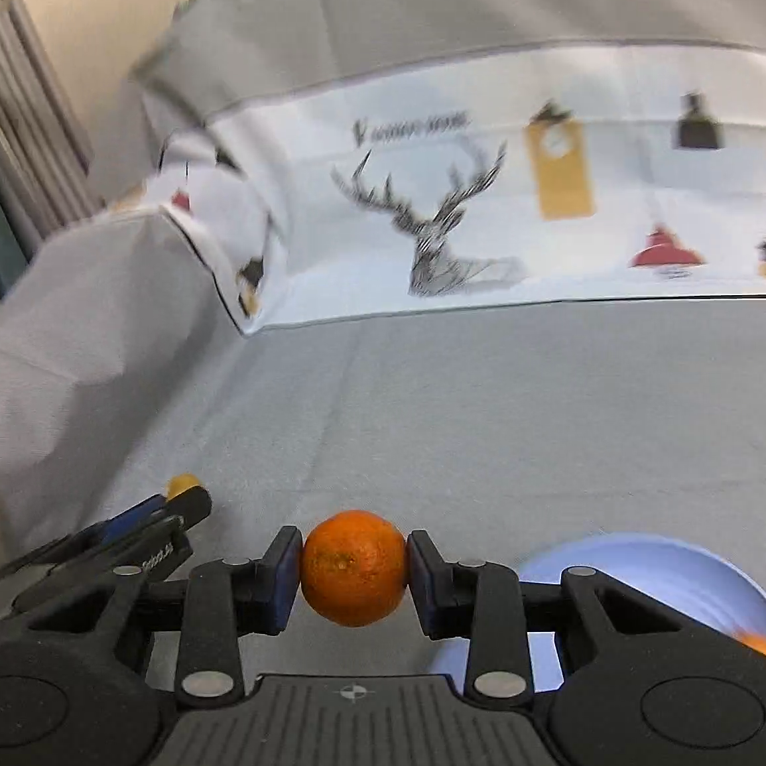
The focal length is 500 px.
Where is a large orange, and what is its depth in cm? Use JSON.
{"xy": [354, 567], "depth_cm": 12.3}
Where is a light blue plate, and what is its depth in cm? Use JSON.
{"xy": [678, 574], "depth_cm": 22.0}
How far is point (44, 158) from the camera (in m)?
0.712
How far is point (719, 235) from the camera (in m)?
0.400
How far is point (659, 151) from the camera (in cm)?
39.7
